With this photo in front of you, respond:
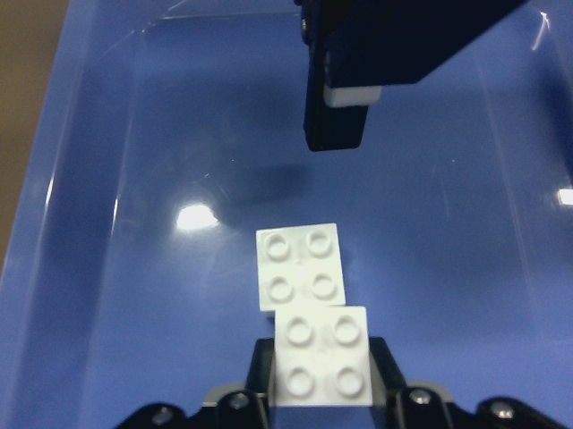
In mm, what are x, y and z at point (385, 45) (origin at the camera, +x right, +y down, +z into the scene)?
(21, -37, 91)

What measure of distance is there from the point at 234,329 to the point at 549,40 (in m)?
0.21

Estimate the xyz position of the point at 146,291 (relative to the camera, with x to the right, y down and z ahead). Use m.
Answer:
(-0.061, 0.033, 0.180)

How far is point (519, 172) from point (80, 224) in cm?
19.6

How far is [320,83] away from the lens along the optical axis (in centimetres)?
13.5

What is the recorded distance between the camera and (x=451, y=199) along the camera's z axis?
7.29 inches

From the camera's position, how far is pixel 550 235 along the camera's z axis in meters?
0.18

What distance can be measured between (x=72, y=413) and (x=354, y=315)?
0.384 ft

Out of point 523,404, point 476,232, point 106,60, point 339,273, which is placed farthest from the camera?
point 106,60

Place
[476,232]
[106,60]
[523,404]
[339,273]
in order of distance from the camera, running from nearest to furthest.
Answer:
[523,404], [339,273], [476,232], [106,60]

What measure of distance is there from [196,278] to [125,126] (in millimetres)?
89

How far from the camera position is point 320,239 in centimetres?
16.2

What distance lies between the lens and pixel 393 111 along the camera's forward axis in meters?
0.20

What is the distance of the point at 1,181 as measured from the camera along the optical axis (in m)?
0.20

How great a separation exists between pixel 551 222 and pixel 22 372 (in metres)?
0.22

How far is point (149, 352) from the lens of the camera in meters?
0.17

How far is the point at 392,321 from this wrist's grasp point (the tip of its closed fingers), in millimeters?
35

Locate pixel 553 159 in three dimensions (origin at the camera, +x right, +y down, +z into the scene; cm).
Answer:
(12.1, -2.5, 18.9)

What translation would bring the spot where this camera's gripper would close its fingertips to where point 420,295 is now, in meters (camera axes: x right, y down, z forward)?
(0.043, -0.024, 0.011)

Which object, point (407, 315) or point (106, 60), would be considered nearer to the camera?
point (407, 315)

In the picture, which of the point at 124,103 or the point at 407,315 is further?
the point at 124,103

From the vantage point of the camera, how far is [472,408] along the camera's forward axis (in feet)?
0.51

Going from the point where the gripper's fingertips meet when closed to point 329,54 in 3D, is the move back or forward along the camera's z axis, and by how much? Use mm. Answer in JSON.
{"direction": "back", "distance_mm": 53}

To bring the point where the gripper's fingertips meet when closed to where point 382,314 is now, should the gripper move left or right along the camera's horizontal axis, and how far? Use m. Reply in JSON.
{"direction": "right", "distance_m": 0.027}

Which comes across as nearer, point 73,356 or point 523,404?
point 523,404

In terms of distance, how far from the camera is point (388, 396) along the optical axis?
12.0cm

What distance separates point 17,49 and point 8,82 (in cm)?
2.3
